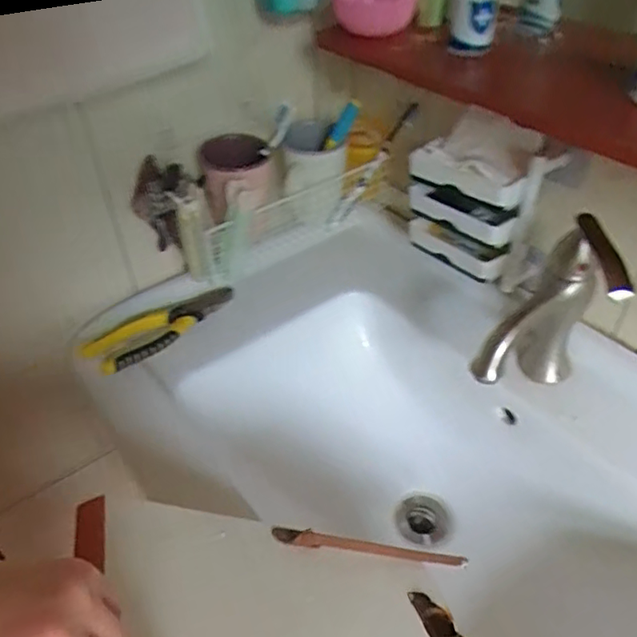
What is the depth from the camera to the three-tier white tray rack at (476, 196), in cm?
59.1
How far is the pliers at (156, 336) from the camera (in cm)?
65.9
